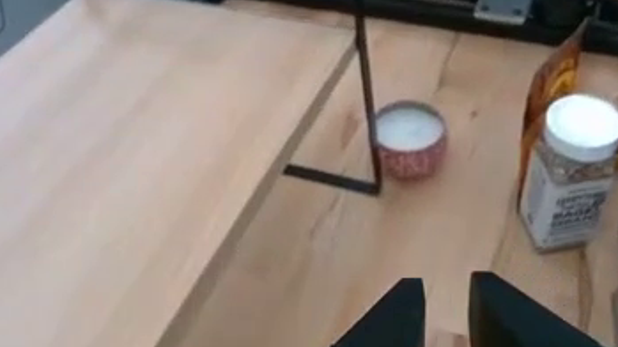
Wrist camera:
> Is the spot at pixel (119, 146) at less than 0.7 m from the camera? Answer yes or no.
Yes
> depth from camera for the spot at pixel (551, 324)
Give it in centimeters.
Depth: 7.8 cm.
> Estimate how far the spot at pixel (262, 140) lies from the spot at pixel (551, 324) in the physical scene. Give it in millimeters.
That's roughly 221 mm.
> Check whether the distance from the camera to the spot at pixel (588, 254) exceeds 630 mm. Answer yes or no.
No
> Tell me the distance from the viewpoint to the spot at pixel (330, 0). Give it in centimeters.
I'd estimate 61.8 cm.
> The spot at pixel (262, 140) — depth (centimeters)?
Estimated at 28.8 cm.
